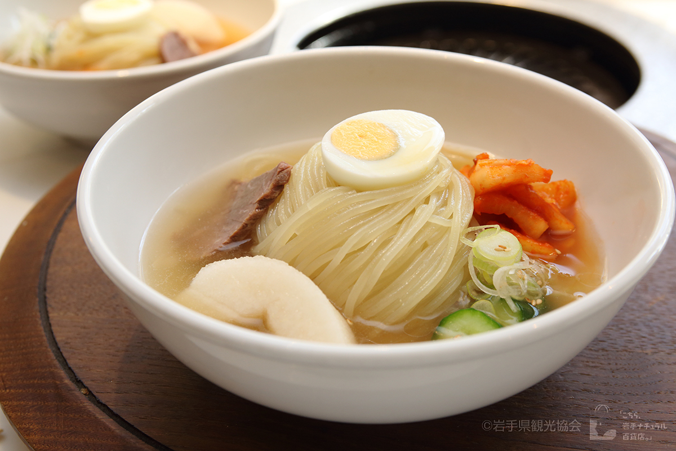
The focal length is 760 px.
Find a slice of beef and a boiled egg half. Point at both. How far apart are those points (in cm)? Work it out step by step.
Slice of beef: pixel (236, 214), depth ≈ 30.4 cm
Boiled egg half: pixel (382, 149), depth ≈ 28.2 cm
Difference in the image plane ≈ 6.2 cm
Depth difference = 30.4 - 28.2 = 2.2 cm
Distance = sqrt(difference in the image plane^2 + depth difference^2) = sqrt(6.2^2 + 2.2^2) = 6.6 cm
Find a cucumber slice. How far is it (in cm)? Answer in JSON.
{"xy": [464, 324], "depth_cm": 24.6}
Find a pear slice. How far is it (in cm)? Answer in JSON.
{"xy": [266, 299], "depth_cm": 24.6}
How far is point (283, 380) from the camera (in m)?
0.20
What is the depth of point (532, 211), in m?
0.29
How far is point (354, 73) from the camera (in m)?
0.33
